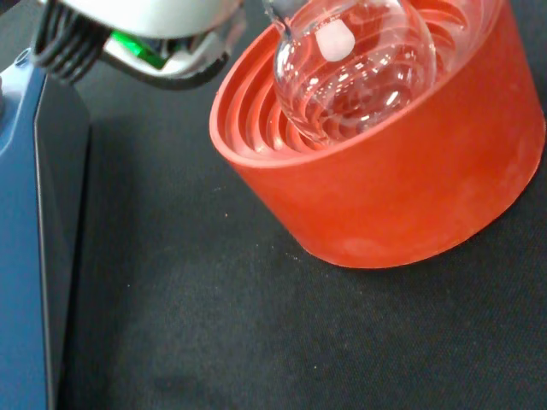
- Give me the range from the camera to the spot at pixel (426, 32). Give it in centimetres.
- 14.8 centimetres
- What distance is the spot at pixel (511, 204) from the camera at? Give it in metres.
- 0.152 metres
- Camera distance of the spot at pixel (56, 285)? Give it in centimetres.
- 21.8 centimetres
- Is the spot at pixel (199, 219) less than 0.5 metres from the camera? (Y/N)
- Y
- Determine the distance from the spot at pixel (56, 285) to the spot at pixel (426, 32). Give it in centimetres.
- 17.1 centimetres
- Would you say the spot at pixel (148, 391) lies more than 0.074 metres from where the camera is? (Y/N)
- Y
